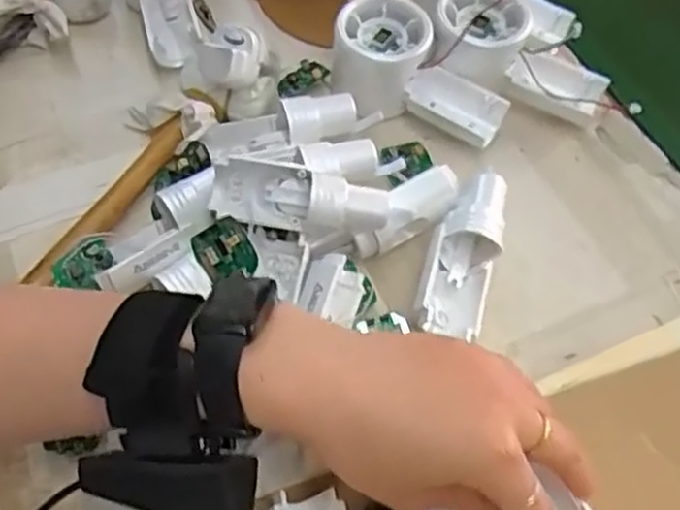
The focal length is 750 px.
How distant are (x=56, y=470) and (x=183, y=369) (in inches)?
5.05

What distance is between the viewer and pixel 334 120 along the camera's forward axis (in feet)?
1.466

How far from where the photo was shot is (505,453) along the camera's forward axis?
0.948 ft

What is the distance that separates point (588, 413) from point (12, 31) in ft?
1.372

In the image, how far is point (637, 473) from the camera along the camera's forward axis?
386 millimetres

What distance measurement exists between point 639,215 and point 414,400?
0.799ft

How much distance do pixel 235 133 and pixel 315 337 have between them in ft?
0.620

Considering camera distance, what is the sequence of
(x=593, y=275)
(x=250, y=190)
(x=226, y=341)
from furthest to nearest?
1. (x=593, y=275)
2. (x=250, y=190)
3. (x=226, y=341)

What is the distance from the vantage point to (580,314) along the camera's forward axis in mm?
429

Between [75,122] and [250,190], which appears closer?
[250,190]

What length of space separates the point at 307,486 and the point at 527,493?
0.364ft

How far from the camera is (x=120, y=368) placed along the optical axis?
27.8 centimetres

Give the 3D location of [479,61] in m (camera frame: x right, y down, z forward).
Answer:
(0.086, -0.122, 0.471)

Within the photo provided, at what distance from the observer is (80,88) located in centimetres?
48.3

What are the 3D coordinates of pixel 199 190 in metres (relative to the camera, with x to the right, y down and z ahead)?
(-0.076, -0.035, 0.400)

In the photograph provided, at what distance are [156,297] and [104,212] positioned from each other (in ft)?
0.429

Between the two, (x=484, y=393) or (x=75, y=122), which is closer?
(x=484, y=393)

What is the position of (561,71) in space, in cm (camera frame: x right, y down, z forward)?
(13.9, -11.8, 48.3)

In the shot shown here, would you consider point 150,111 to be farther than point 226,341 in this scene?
Yes

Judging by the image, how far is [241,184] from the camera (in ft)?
1.317

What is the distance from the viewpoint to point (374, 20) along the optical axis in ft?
1.519

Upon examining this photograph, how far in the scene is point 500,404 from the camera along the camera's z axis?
0.969 ft

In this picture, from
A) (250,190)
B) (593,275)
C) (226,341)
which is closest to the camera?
(226,341)
